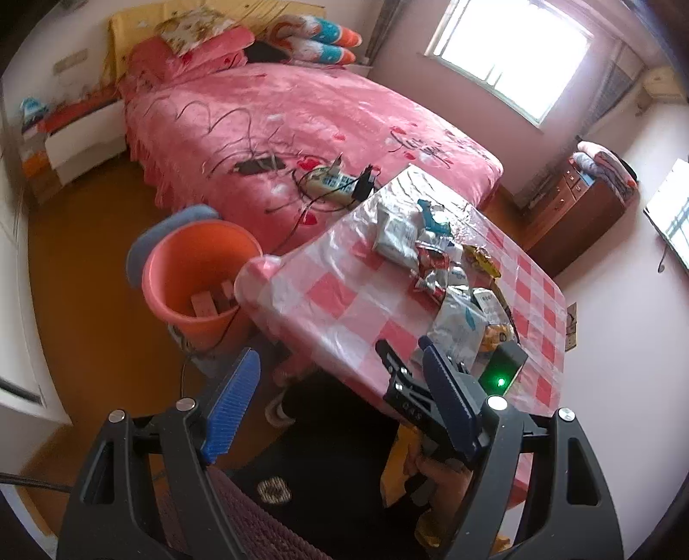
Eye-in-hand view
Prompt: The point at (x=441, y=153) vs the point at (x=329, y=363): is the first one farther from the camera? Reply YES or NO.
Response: YES

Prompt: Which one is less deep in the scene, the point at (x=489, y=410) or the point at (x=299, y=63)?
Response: The point at (x=489, y=410), by the look of it.

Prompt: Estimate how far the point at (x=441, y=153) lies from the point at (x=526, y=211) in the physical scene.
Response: About 172.2 cm.

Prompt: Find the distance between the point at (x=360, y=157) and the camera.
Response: Roughly 80.4 cm from the viewpoint.

